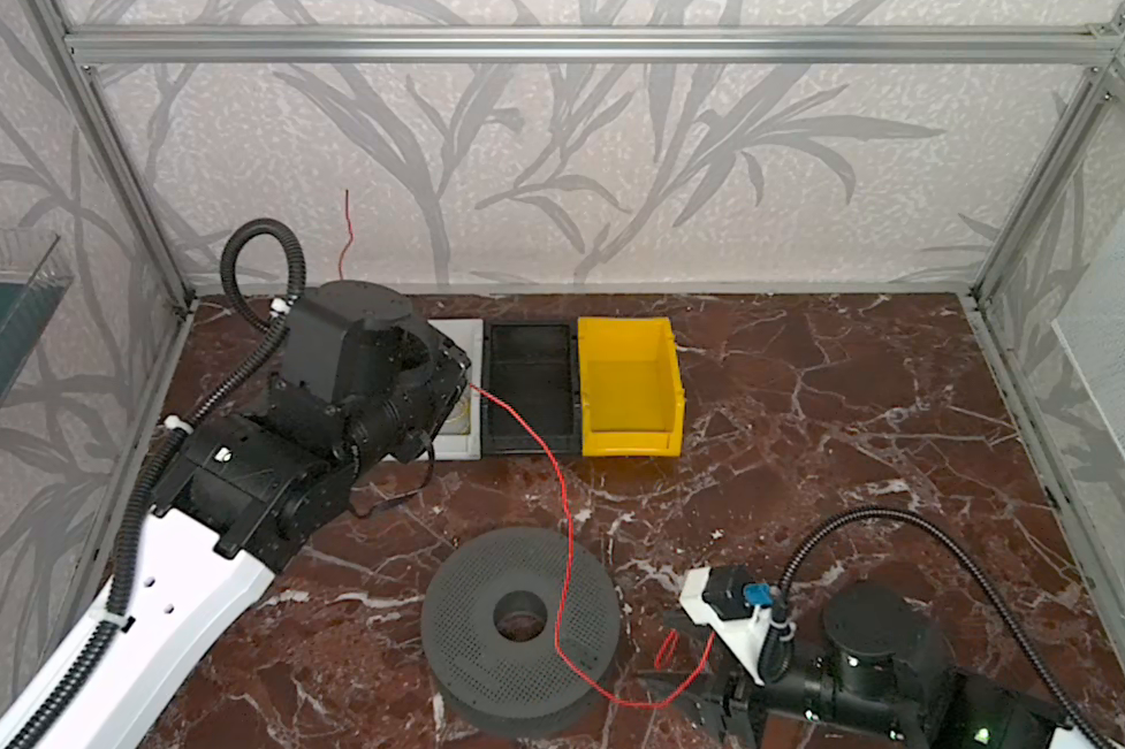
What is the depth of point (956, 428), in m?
1.088
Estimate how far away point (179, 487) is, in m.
0.457
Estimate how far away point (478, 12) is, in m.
0.961
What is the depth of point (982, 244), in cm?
123.0
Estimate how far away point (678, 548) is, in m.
0.976
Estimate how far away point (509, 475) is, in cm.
104.1
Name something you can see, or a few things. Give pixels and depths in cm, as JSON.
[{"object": "yellow plastic bin", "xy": [626, 368], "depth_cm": 114.0}]
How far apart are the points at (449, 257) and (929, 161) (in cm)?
67.0
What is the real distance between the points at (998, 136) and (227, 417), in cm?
103.2
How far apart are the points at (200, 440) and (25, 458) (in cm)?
59.3
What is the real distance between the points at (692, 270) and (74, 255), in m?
0.823
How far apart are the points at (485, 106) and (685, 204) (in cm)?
31.2
